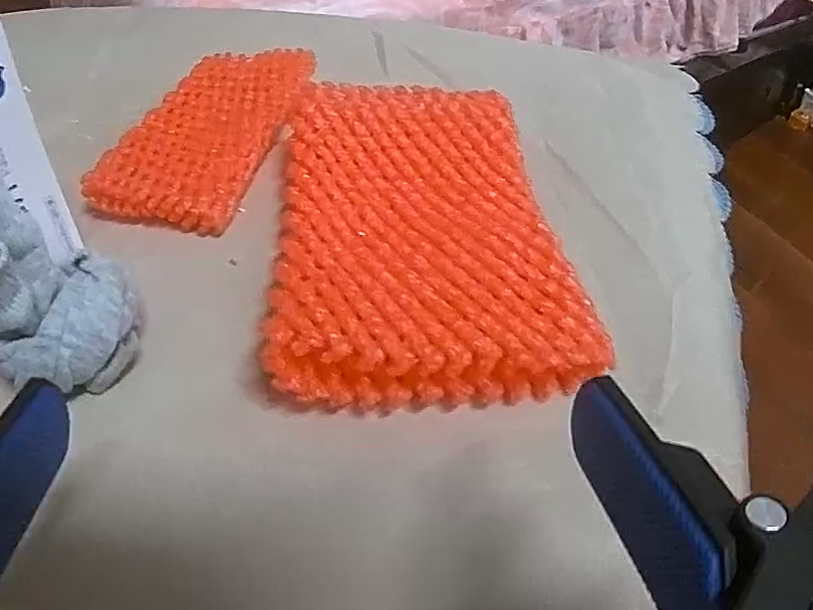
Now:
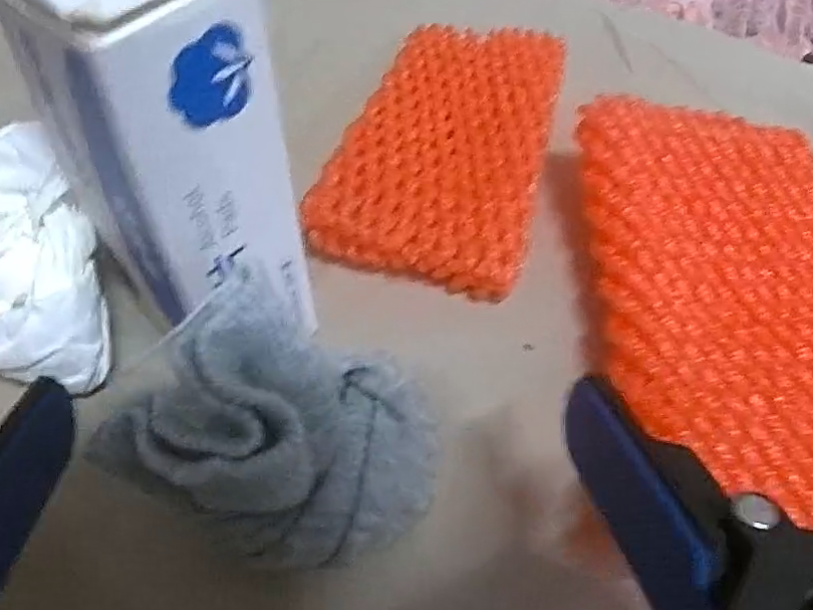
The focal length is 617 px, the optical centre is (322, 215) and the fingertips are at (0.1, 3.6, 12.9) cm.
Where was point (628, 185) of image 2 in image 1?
[316, 142]
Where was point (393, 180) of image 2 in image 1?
[149, 159]
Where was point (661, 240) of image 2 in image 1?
[338, 178]
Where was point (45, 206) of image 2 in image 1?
out of view
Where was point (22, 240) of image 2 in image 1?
out of view
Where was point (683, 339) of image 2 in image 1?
[336, 242]
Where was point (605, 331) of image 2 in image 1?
[284, 244]
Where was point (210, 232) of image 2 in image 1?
out of view
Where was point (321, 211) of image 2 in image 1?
[94, 182]
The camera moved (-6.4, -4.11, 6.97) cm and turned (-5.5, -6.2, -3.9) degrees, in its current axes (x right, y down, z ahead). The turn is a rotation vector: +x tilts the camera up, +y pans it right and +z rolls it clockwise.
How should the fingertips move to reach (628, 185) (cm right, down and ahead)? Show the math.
Match in image 1: (316, 142)
Lens distortion: too large to triangulate
Depth by eye ≈ 16.5 cm
Right of the camera ≈ 9.0 cm
Down from the camera ≈ -0.9 cm
From the fingertips = (right, down, depth) − fingertips = (9.0, -0.9, 16.5) − (0.1, 3.6, 12.9) = (8.9, -4.5, 3.6) cm
Between the fingers? no
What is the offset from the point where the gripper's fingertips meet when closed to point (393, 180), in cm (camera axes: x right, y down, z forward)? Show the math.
Match in image 1: (149, 159)
Lens distortion: small
Without the rotation = (149, 159) rotated by (5.5, 6.2, 3.9) degrees = (223, 91)
Shift in x = 223 − 393 = -170 px
Pixels from centre = 223 − 322 = -99 px
Depth = (focal length × move right − pixels from centre × move ahead) ÷ shift = (617 × (-6.4) − (-99) × 6.97) ÷ (-170) = (-3948.8 − (-690.03)) ÷ (-170) = -3258.77 ÷ (-170) = 19.2 cm
Right of the camera = (x − centre x) × depth ÷ focal length = (393 − 322) × 19.2 ÷ 617 = 2.2 cm
Down from the camera = (y − centre y) × depth ÷ focal length = (180 − 215) × 19.2 ÷ 617 = -1.1 cm
From the fingertips = (right, down, depth) − fingertips = (2.2, -1.1, 19.2) − (0.1, 3.6, 12.9) = (2.1, -4.7, 6.3) cm
Between the fingers? no
